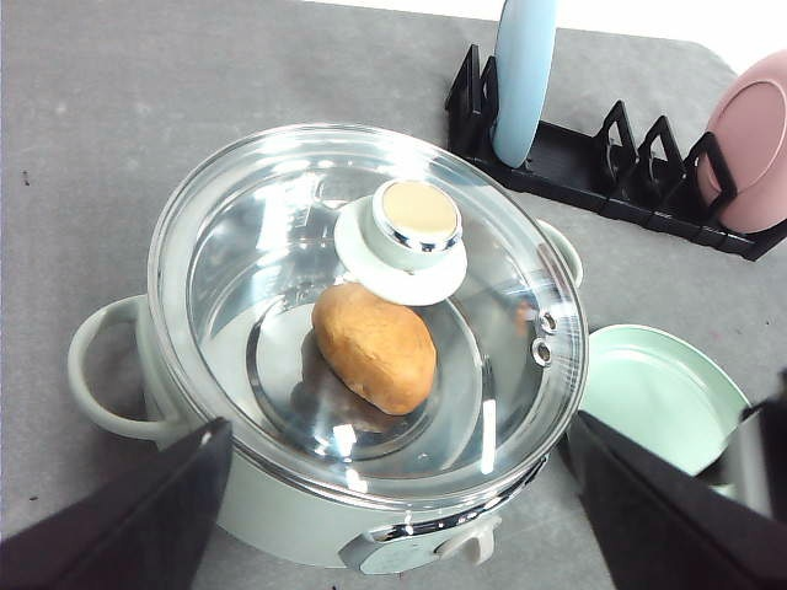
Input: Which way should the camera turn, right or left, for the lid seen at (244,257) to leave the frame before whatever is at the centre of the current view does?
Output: Right
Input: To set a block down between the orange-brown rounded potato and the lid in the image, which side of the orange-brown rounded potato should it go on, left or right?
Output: Left
